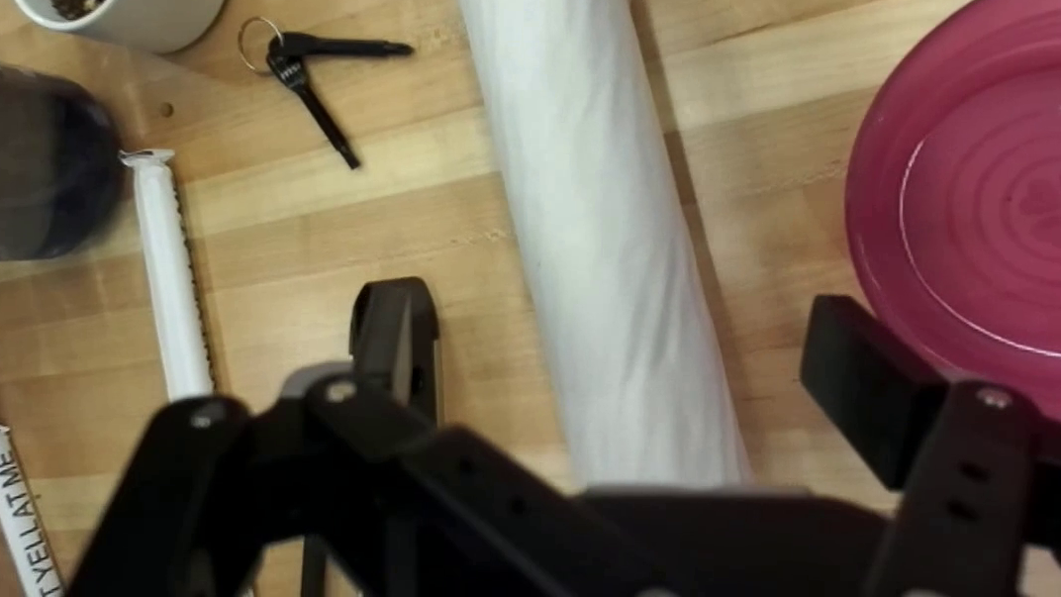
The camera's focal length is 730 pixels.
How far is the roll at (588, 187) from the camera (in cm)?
23.1
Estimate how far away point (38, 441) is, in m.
0.385
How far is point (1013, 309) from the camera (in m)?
0.214
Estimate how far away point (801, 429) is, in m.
0.246
